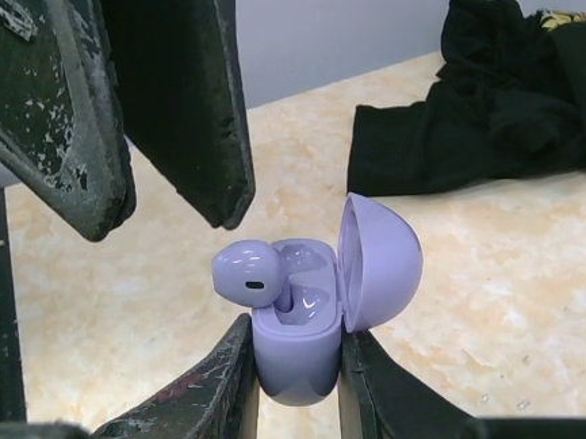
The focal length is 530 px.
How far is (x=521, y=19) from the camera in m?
0.634

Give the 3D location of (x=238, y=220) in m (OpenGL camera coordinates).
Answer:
(-0.012, 0.000, -0.124)

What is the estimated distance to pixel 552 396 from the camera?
0.345 metres

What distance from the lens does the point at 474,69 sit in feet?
2.145

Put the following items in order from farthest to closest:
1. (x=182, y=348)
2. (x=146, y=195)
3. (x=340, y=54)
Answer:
(x=340, y=54)
(x=146, y=195)
(x=182, y=348)

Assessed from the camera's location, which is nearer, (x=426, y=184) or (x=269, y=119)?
(x=426, y=184)

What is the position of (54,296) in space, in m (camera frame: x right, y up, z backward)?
(-0.213, -0.069, -0.480)

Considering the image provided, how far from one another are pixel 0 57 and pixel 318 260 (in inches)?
3.14

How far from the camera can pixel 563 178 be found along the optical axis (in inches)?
20.64

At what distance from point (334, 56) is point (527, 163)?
376 mm

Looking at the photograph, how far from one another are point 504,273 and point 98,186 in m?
0.407

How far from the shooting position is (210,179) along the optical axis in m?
0.123

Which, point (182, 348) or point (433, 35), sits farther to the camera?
point (433, 35)

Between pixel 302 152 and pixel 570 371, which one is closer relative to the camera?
pixel 570 371

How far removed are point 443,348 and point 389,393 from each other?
0.320m

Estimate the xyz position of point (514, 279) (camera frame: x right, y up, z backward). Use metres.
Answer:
(0.185, -0.050, -0.429)

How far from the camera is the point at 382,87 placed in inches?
28.21

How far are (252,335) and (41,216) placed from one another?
52.4 centimetres

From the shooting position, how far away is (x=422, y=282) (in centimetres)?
43.9

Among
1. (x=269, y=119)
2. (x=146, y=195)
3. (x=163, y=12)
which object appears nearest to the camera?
(x=163, y=12)

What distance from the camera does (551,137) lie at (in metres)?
0.488

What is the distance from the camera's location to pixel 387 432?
6.9 cm

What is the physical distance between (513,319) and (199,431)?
380 mm
